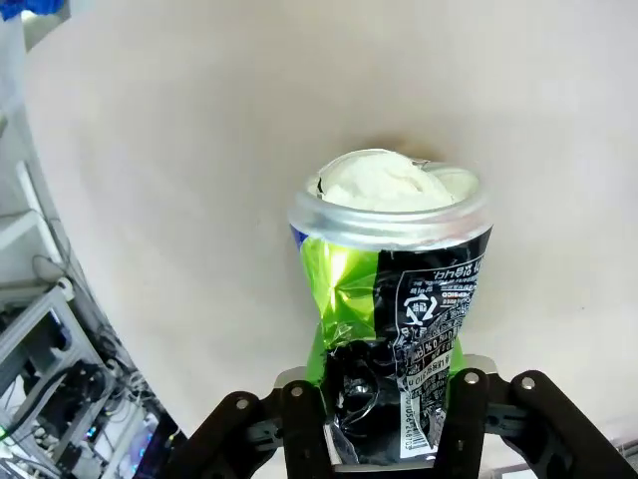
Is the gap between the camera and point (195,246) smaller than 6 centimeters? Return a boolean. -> false
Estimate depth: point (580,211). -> Estimated at 11.5 centimeters.
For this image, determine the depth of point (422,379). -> Around 10.4 centimeters.
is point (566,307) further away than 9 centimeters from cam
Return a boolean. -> true
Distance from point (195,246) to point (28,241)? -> About 171.2 centimeters.
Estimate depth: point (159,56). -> It's about 10.9 centimeters away.
